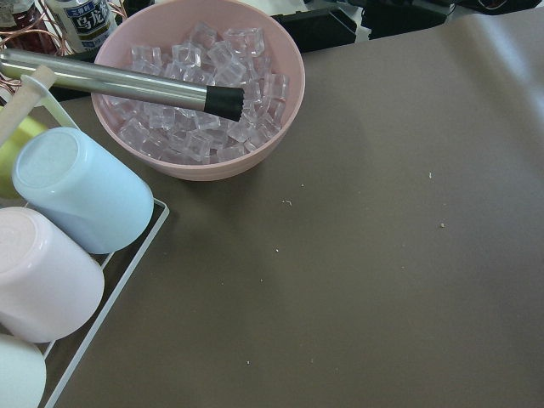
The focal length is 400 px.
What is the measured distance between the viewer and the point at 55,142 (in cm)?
27.2

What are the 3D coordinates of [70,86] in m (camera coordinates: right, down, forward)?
(-0.175, -0.104, 0.342)

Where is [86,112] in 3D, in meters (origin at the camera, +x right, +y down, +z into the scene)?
(-0.221, -0.111, 0.469)

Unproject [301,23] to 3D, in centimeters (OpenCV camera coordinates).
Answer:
(3.5, -22.1, 47.8)

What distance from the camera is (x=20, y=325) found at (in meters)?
0.270

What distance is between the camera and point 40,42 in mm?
508

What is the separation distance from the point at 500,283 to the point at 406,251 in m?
0.100

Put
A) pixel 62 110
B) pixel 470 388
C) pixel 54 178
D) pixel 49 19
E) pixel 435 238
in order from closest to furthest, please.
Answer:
1. pixel 54 178
2. pixel 62 110
3. pixel 470 388
4. pixel 435 238
5. pixel 49 19

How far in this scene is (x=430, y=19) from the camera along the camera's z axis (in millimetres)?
547

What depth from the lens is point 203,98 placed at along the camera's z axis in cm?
36.9

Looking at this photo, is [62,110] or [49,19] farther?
[49,19]

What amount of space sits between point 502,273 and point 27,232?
17.02 inches

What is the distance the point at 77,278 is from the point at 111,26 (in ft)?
1.105

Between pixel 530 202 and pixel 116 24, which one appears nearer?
pixel 530 202

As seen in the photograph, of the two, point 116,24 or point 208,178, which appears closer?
point 208,178

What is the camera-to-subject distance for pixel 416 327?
390 mm

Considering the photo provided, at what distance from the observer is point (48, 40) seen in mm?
506

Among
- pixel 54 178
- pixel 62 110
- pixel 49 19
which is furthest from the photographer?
pixel 49 19

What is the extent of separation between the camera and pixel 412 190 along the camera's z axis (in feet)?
1.463

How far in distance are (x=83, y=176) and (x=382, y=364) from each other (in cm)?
30.8

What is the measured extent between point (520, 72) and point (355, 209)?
30.4 cm

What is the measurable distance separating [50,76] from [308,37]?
324mm

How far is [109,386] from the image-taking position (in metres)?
0.361
